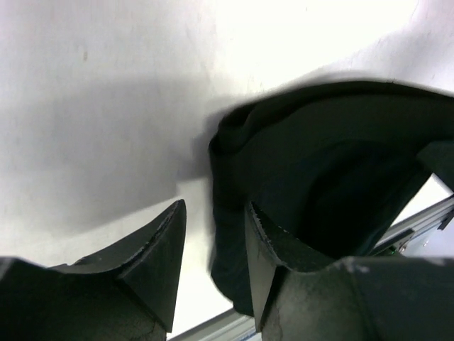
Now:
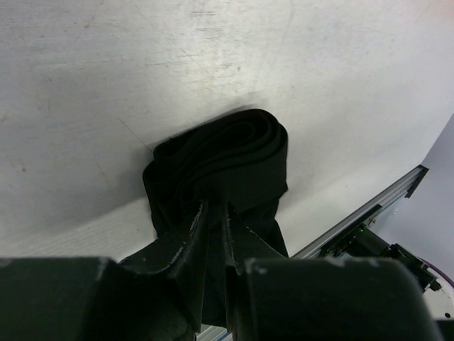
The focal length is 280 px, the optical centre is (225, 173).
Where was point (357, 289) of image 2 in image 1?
on the gripper
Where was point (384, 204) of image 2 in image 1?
[417, 231]
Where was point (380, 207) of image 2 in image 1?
[412, 232]
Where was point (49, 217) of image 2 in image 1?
[96, 126]
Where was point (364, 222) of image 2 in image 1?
[394, 245]
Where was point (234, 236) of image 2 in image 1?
on the gripper
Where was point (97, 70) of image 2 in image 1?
out of view
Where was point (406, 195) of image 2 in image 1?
[439, 227]
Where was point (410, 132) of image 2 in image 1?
out of view
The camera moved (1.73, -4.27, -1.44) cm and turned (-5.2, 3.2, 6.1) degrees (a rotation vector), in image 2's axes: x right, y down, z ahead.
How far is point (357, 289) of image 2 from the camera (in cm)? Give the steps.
Same point in image 1: it moves with the camera, so can't triangulate
Depth by eye ≈ 3.1 cm
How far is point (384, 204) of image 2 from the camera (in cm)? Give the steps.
Same point in image 1: (417, 231)
Lens distortion: small
Without the rotation = (417, 231) rotated by (5.2, -3.2, -6.1) degrees = (396, 185)
Shift in y = 185 - 204 = -19 px
Pixels from centre = 185 - 173 = 12 px
Depth = (focal length × move down - pixels from centre × move ahead) / shift = (280 × (-4.27) - 12 × (-1.44)) / (-19) = (-1195.6 - (-17.28)) / (-19) = -1178.32 / (-19) = 62.0 cm
